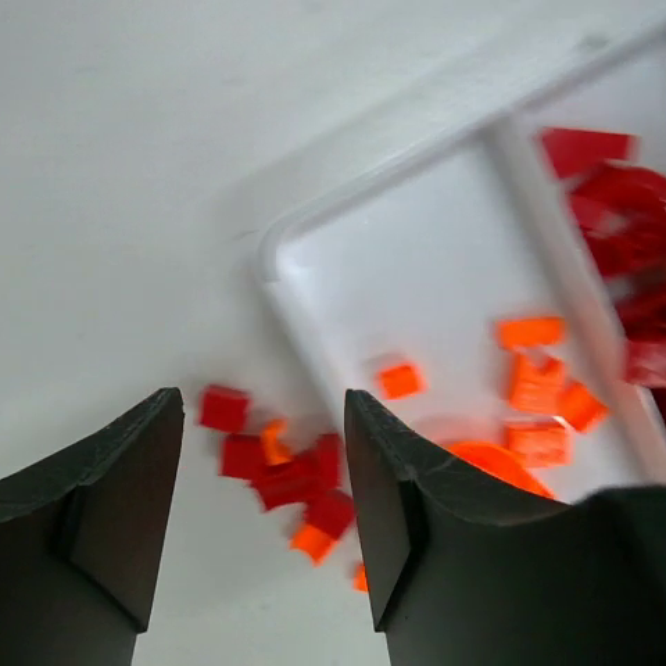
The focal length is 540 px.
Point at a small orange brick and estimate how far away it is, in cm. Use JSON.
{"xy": [401, 380], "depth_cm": 22.6}
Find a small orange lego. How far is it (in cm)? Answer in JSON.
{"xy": [583, 410], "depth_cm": 22.7}
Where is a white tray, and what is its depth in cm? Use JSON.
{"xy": [453, 239], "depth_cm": 22.7}
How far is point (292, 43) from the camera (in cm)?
22.7
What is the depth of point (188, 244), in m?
0.243
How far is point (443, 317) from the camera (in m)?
0.232
